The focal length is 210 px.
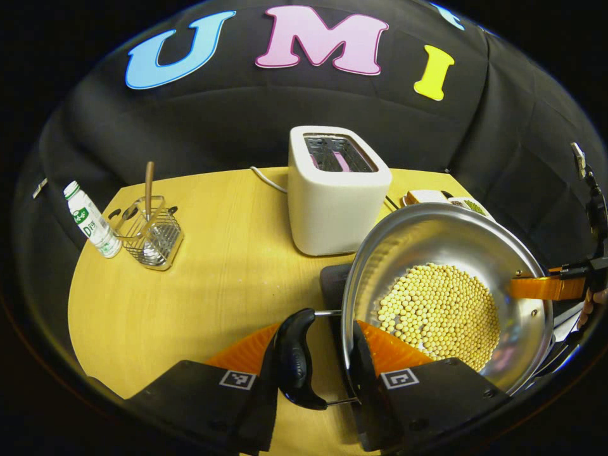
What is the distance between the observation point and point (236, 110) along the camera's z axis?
1.557 feet

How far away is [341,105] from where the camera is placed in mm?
521

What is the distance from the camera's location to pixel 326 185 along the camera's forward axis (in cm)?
22.2

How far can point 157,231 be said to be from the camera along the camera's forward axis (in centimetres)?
28.0

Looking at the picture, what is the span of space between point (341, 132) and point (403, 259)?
28.0cm

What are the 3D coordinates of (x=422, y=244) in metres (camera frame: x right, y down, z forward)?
(0.133, 0.021, 0.205)

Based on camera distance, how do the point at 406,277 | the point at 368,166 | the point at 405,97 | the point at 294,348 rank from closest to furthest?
the point at 294,348, the point at 406,277, the point at 368,166, the point at 405,97

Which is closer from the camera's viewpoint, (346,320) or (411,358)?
(411,358)

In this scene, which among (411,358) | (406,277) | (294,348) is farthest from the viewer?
(406,277)

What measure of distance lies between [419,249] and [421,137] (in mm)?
708

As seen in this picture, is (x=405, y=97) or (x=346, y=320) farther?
(x=405, y=97)

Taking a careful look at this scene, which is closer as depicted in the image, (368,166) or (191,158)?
(368,166)

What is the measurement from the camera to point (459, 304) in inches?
6.70

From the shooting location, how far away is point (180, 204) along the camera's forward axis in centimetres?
42.2

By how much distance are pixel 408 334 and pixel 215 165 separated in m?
0.697

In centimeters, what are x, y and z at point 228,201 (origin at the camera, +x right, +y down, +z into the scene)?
(-16.9, -6.8, 43.6)

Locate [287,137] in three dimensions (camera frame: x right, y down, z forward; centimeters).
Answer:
(-5.6, -32.2, 58.9)

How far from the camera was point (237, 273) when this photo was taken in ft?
1.002

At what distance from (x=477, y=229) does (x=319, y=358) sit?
27.0 cm

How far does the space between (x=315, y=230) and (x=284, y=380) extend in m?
0.225

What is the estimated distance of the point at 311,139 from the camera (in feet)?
1.071

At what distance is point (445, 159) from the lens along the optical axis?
0.760 m

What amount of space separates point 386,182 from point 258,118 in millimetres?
478
